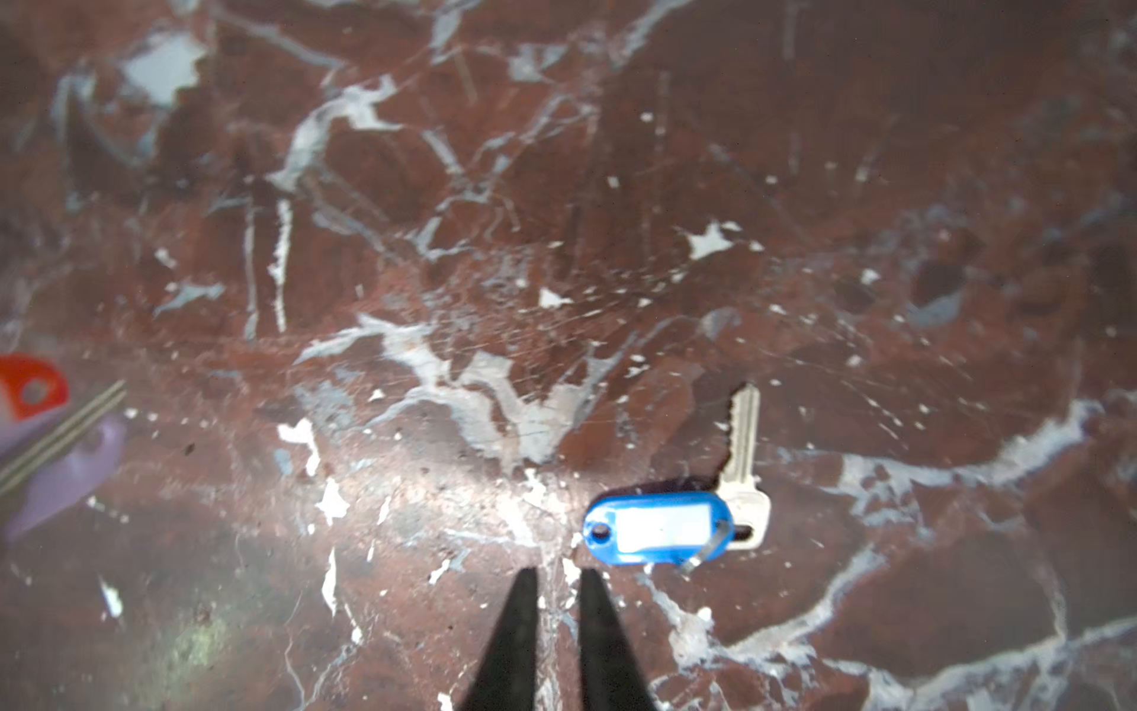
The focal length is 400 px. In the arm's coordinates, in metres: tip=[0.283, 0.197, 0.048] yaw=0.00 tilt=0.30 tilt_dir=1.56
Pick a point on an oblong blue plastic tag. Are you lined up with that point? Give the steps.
Oblong blue plastic tag: at (661, 529)
Where the gripper would land: (548, 499)
Gap right in the picture ≈ 0.037 m
Gap up in the picture ≈ -0.008 m
Picture right, in the arm's axes = (cos(yaw), sin(yaw)) = (cos(0.00), sin(0.00)) = (1.000, 0.000)
Picture up, in the arm's axes = (-sin(yaw), cos(yaw)) = (0.000, 1.000)
Move = gap right × picture right + gap up × picture up = 0.037 × (1.000, 0.000) + (-0.008) × (0.000, 1.000) = (0.037, -0.008) m
New position = tip + move = (0.283, 0.197) + (0.037, -0.008) = (0.320, 0.189) m
Distance to move = √(0.037² + (-0.008)²) = 0.038 m
Lined up (within 0.02 m)? 0.038 ≥ 0.02, so no
